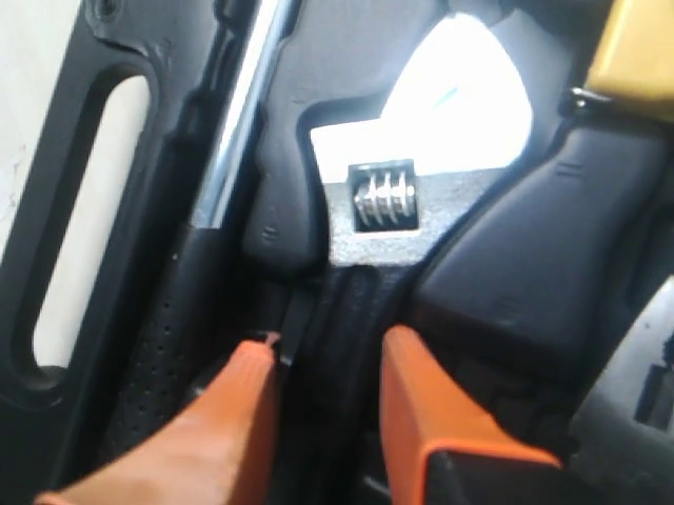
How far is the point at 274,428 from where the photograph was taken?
10.8 cm

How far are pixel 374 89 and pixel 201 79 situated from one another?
43 mm

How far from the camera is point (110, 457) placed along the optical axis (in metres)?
0.133

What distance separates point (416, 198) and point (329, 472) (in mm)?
63

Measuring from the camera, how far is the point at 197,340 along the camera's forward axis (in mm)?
130

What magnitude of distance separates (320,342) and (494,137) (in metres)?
0.057

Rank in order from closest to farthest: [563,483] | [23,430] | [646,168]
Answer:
[563,483] → [646,168] → [23,430]

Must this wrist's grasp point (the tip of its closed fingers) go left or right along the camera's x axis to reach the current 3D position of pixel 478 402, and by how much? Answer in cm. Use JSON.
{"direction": "right", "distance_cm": 3.0}

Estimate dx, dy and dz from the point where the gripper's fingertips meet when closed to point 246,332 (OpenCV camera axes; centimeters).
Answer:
(-2.2, -0.6, 1.1)

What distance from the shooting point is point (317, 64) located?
0.391ft

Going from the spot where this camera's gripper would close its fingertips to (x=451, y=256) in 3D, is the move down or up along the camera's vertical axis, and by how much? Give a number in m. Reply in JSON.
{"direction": "up", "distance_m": 0.027}

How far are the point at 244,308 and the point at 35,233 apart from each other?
67 millimetres

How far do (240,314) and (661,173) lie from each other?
0.097m

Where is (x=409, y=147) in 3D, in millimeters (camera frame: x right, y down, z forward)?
(16, -18, 112)

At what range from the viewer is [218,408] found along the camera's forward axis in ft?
0.268

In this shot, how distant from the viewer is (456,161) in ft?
0.354

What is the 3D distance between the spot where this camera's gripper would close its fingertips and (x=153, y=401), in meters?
0.047

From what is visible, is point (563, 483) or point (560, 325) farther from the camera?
point (560, 325)

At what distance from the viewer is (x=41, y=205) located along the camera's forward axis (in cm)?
14.9

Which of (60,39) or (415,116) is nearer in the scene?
(415,116)

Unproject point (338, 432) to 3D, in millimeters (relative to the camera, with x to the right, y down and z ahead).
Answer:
(1, 44, 114)

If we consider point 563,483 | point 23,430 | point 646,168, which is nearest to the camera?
point 563,483

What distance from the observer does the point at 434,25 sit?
111mm

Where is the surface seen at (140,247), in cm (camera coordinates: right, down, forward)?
(-4.9, 0.4, 13.1)

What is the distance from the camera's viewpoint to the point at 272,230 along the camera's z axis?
122 mm

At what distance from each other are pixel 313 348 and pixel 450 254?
0.122 ft
